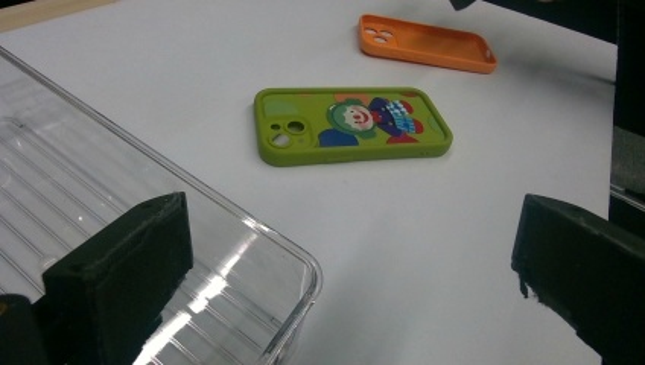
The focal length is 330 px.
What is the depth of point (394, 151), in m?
0.245
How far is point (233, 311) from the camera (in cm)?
16.5
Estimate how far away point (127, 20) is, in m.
0.330
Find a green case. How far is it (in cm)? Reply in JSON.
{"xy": [339, 125], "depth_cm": 25.2}
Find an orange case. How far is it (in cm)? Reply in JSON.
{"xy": [399, 40], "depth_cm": 37.4}
